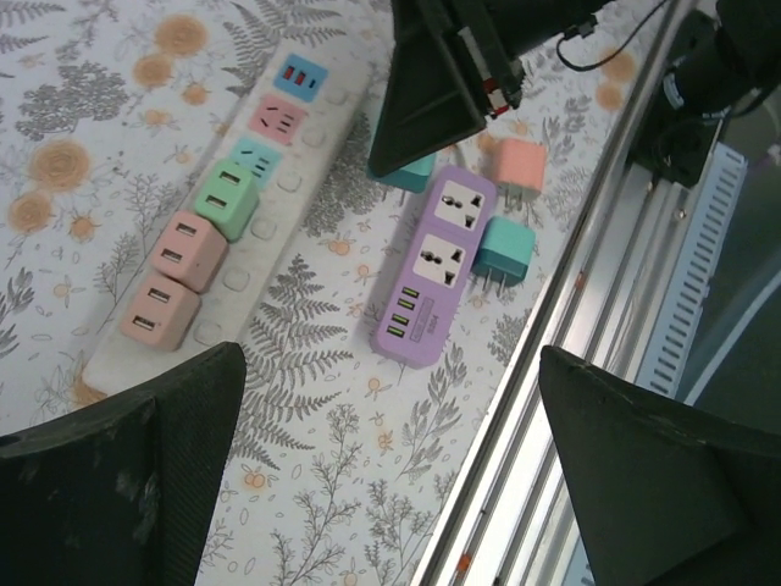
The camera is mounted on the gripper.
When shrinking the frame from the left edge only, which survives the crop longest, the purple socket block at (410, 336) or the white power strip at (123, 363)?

The purple socket block

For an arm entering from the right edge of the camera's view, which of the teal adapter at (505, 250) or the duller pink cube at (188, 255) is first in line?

The teal adapter

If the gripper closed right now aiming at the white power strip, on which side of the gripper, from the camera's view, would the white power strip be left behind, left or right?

Left

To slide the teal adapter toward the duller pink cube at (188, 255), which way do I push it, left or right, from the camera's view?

Left

